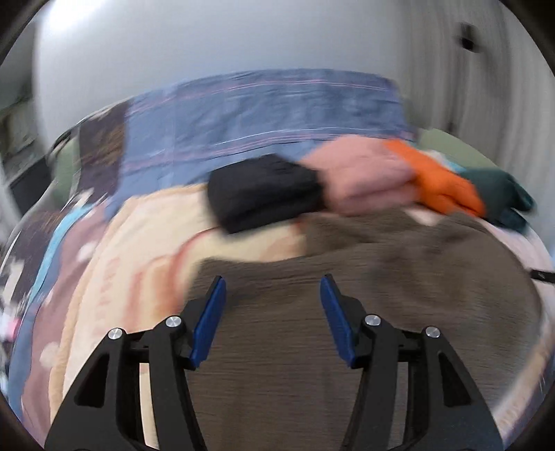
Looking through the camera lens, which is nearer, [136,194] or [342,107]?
[136,194]

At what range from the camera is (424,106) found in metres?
1.10

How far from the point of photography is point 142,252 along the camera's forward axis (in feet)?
1.25

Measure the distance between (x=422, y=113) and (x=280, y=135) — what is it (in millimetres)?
1163

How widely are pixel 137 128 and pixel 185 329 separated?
111.6 centimetres

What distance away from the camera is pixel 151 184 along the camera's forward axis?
0.77m

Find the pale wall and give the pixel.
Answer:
[208,42]

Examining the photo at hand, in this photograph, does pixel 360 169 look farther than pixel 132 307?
Yes

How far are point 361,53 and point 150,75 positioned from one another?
1.28m

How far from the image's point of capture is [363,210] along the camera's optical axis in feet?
1.31

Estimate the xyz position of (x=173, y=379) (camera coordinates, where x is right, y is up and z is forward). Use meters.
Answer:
(-0.030, -0.044, 0.046)

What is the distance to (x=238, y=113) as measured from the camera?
0.90 metres

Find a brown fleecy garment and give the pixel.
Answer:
[368,303]

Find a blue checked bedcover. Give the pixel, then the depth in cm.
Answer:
(260, 115), 91.9 cm

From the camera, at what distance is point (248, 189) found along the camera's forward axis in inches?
14.97

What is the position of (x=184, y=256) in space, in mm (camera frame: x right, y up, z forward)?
(-156, -49, 346)

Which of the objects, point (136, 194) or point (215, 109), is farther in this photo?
point (215, 109)

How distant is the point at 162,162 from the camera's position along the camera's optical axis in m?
0.81

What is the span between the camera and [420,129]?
3.684ft

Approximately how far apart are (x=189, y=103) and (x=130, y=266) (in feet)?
2.82
